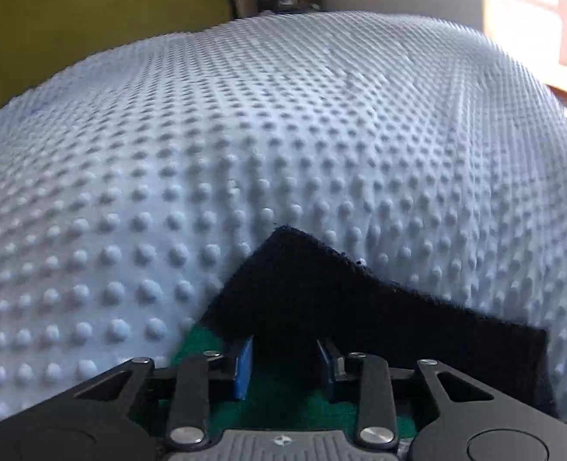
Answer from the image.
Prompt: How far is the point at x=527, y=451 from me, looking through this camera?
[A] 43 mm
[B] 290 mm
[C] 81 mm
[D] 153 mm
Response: A

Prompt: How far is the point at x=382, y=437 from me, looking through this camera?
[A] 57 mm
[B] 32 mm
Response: A

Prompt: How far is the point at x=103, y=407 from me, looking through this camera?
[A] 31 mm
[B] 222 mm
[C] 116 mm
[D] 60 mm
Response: D

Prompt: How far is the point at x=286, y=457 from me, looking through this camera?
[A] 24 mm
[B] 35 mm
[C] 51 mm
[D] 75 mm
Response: C

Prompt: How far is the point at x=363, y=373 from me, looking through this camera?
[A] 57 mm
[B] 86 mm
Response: B

